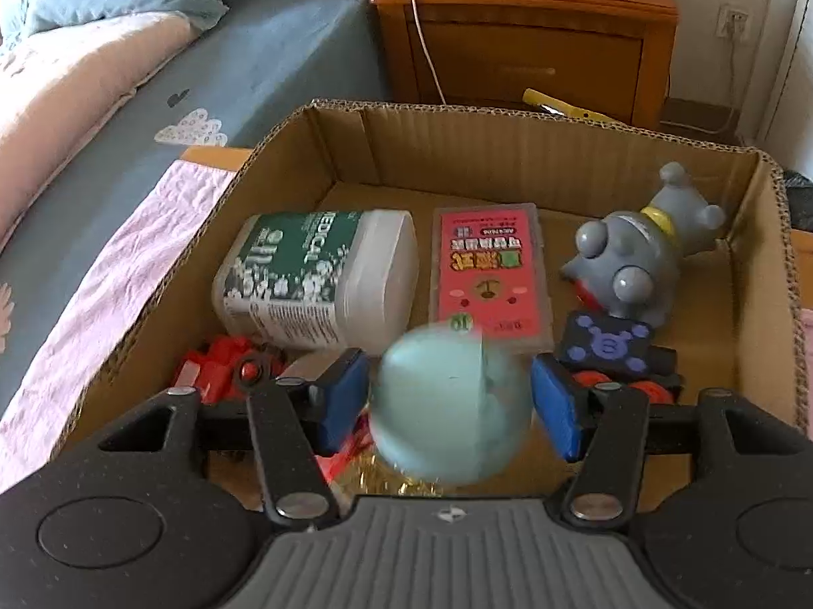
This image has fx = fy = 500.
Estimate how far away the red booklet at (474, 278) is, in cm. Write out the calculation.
Physical span: about 5.4 cm
Edge pixels: (432, 280), (544, 276)
Span in pixels = sqrt((544 - 432)^2 + (280 - 276)^2) = 112 px
Distance = focal length * physical span / span in pixels = 500 * 5.4 / 112 = 24.1 cm
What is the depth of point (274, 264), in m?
0.208
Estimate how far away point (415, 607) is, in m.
0.040
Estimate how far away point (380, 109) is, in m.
0.257
